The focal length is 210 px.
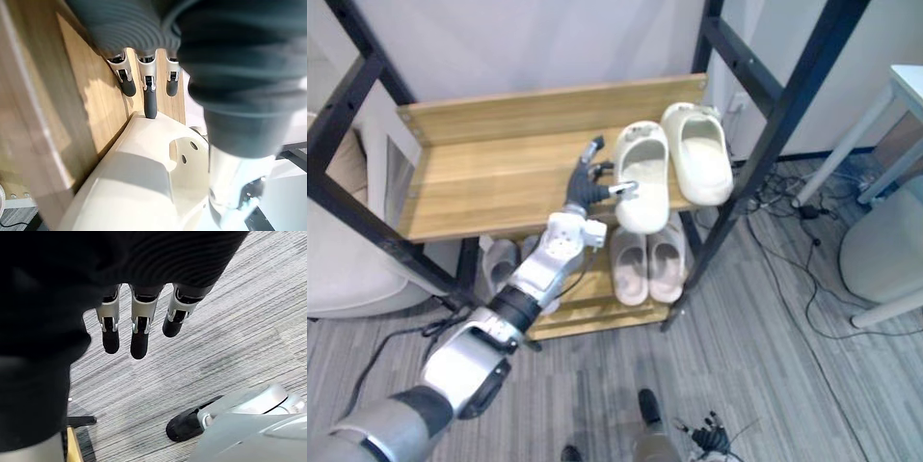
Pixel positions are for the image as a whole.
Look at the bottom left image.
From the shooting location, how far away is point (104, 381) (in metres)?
0.64

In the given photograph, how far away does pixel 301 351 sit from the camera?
51.9cm

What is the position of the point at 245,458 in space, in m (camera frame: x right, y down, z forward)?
(0.044, 0.054, 0.101)

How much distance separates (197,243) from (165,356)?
53.7cm

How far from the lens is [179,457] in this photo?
523 mm

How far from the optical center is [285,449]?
0.09m

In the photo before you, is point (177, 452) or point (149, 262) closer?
point (149, 262)

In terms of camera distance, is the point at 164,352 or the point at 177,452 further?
the point at 164,352

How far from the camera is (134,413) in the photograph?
58.4cm

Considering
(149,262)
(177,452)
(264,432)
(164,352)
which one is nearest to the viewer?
(149,262)

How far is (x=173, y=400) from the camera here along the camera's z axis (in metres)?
0.56

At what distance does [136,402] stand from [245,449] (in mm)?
507

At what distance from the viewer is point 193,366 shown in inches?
22.57

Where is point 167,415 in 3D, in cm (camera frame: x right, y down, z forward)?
(3.9, 18.7, 55.7)

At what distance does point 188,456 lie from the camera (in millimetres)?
519

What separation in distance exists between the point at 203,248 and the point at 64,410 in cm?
6.9

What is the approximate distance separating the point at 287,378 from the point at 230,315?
0.649 ft
